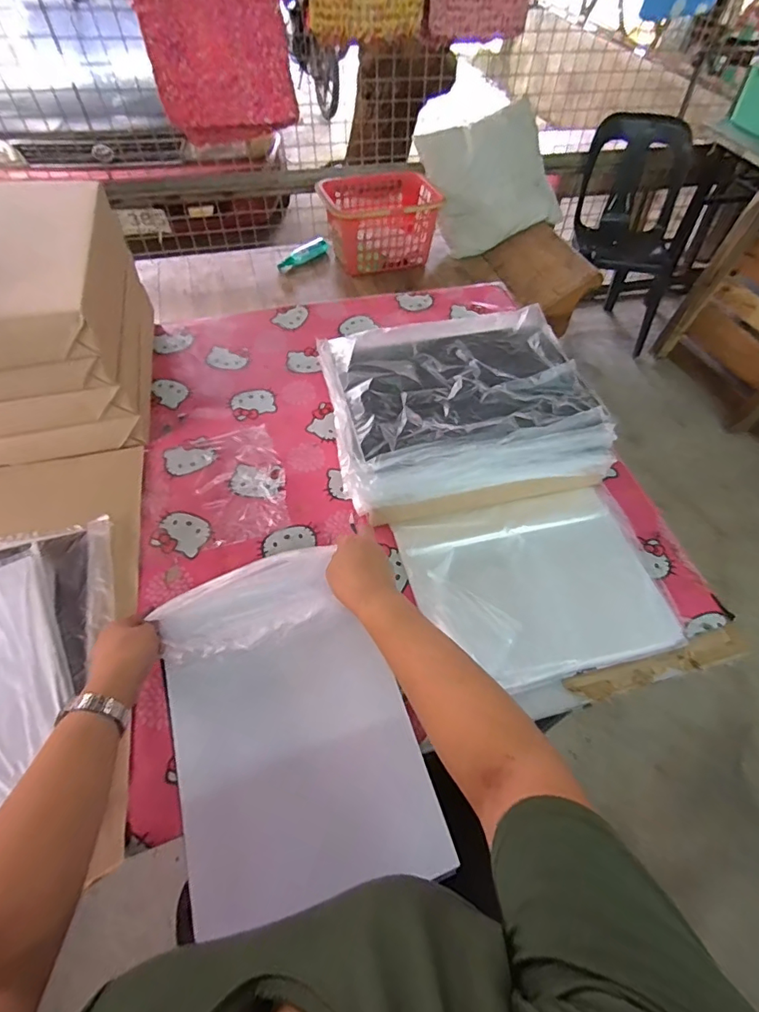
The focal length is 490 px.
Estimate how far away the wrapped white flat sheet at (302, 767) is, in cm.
55.5
